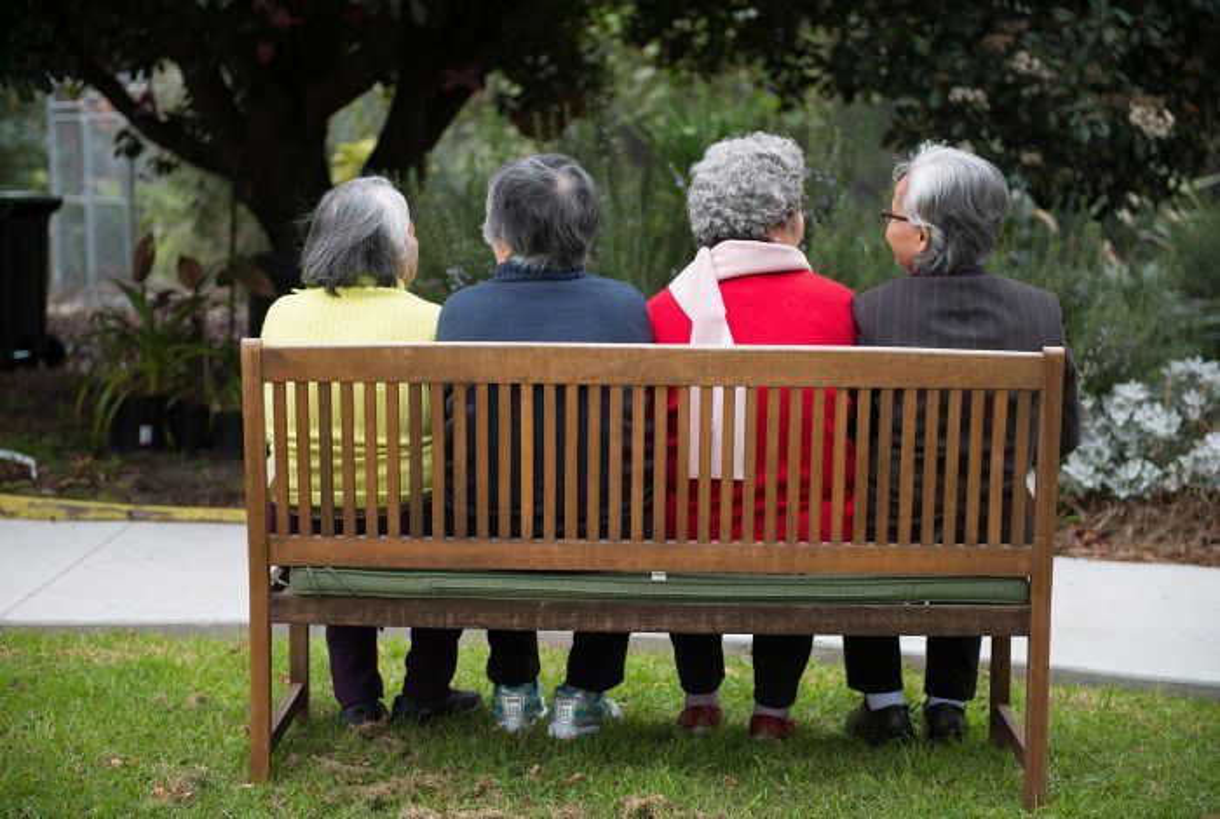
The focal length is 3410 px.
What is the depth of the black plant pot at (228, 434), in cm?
1601.6
